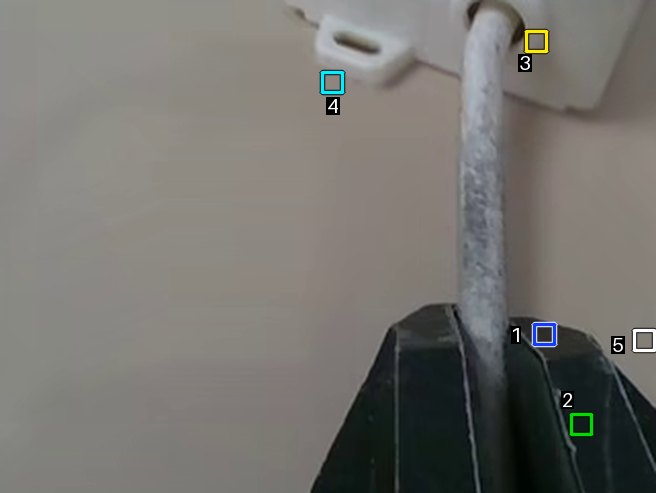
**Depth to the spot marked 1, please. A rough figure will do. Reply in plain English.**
The distance between the lens and the spot marked 1 is 82 millimeters.

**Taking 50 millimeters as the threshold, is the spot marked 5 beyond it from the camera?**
yep

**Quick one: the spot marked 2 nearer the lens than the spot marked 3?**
yep

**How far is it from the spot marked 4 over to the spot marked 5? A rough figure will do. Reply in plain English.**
The straight-line distance between the spot marked 4 and the spot marked 5 is 73 millimeters.

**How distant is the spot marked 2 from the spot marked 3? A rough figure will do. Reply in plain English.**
Measured point to point, the spot marked 3 and the spot marked 2 are 79 millimeters apart.

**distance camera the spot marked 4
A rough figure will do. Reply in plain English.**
The range from the camera to the spot marked 4 is 151 millimeters.

